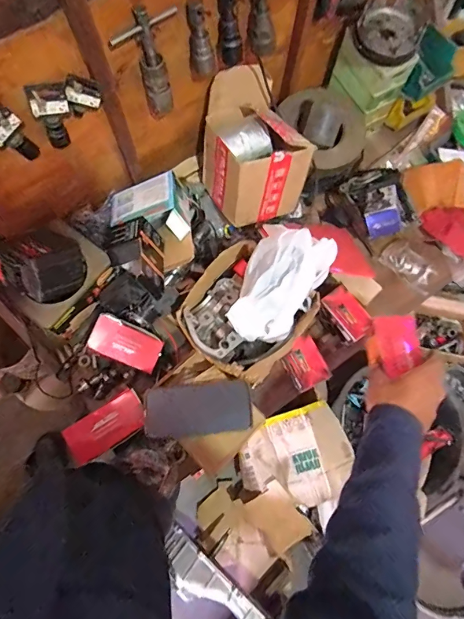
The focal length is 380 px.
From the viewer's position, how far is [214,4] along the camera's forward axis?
571 millimetres

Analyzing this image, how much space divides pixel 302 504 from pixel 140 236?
96.7cm

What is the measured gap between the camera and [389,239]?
0.856 m

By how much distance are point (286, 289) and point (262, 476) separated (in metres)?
0.882

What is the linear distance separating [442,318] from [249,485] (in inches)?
39.24

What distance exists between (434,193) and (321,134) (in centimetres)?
27.1

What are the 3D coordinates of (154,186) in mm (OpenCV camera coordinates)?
(-154, -243, 758)

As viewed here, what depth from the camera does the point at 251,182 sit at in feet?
2.334

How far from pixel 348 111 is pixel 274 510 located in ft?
4.062

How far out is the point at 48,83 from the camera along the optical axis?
0.523m

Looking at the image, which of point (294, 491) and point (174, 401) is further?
point (294, 491)

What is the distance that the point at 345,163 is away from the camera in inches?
32.06

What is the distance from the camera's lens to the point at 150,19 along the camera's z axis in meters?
0.531

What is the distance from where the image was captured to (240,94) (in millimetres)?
744

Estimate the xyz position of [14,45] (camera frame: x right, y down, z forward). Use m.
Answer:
(-0.266, -0.323, 0.471)

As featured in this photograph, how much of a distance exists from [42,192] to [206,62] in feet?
1.185

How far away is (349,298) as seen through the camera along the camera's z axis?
0.747 metres

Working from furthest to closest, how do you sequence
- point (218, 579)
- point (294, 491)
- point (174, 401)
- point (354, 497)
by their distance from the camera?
point (294, 491) > point (218, 579) > point (174, 401) > point (354, 497)

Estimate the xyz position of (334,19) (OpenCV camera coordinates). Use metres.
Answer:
(0.212, -0.598, 0.791)

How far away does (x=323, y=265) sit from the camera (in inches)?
23.46

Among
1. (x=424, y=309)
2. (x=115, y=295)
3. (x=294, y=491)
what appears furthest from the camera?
(x=424, y=309)

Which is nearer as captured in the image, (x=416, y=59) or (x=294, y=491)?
(x=416, y=59)

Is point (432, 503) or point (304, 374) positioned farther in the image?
point (432, 503)
